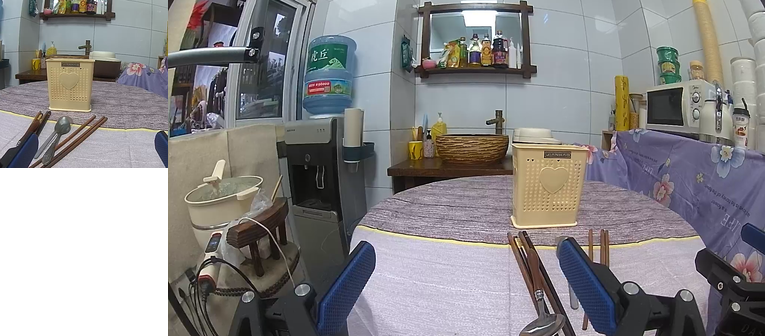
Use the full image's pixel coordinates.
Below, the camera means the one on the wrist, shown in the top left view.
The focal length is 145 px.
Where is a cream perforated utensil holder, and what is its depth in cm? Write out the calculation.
Location: (70, 86)
Opposite edges: (48, 84), (91, 85)
Span in the image = √((91 - 48)² + (85 - 84)²) = 43 px
Physical span ≈ 13.2 cm
Distance from the camera = focal length × physical span / span in the image = 145 × 13.2 / 43 = 44.5 cm
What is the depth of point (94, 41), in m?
1.426
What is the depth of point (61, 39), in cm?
142.8
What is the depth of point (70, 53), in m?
1.464
